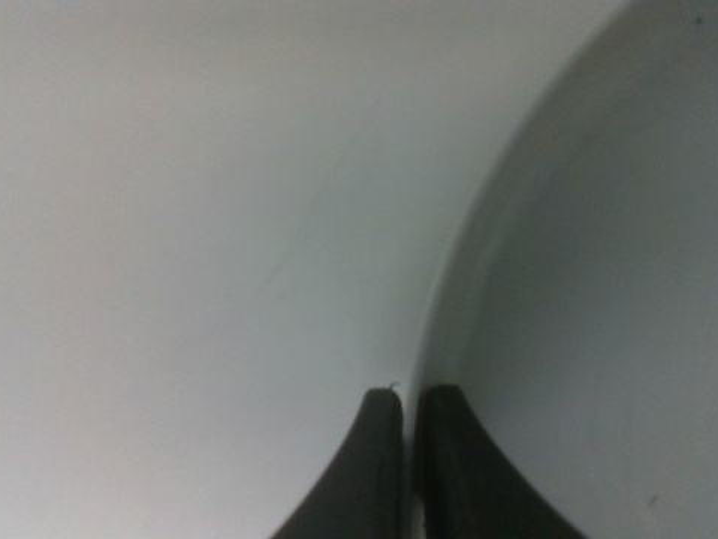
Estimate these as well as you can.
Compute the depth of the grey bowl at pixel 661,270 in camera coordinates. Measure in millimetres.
About 119 mm.
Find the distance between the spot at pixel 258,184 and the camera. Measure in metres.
It's 0.121 m away.
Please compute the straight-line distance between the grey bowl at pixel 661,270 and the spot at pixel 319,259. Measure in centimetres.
roughly 6.2 cm
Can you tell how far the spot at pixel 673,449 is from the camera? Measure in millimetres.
Estimated at 127 mm.
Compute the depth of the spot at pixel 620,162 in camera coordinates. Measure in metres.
Roughly 0.115 m from the viewpoint.
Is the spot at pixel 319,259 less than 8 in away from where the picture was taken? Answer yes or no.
Yes.
